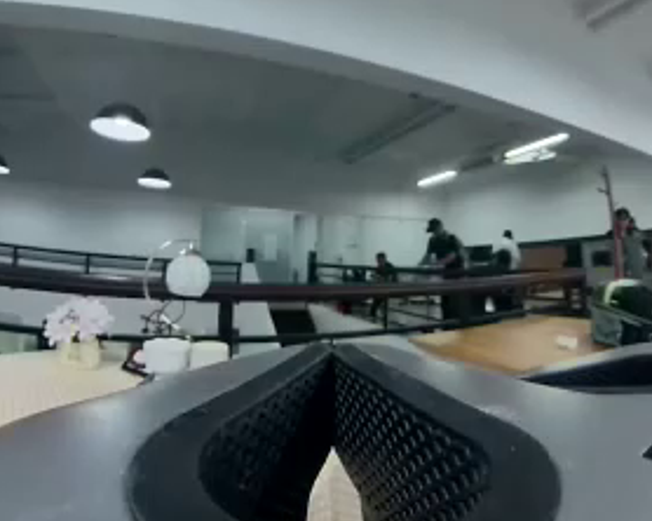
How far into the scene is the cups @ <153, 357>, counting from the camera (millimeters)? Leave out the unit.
741
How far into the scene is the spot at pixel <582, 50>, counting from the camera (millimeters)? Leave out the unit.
2593
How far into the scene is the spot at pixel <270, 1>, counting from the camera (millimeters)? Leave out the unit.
1454
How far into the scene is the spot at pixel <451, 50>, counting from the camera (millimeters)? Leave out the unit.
1896
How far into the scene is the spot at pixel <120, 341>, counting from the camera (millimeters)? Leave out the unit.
1276
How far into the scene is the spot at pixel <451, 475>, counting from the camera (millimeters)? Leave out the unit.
68
